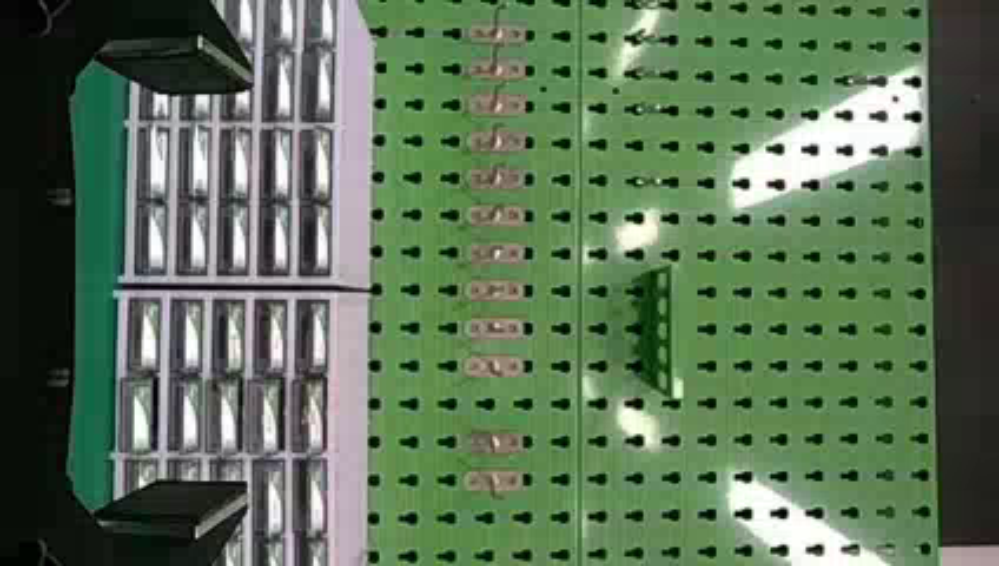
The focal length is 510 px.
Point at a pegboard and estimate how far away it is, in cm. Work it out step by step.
Pixel: (722, 159)
Endpoints: (375, 283), (929, 283)
Span in the image = 929 − 375 = 554 px
Physical span ≈ 75.4 cm
Distance from the camera = focal length × physical span ÷ span in the image = 510 × 75.4 ÷ 554 = 69.4 cm
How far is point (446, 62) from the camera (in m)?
0.682
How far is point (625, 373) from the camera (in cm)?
67.6
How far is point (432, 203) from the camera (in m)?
0.675
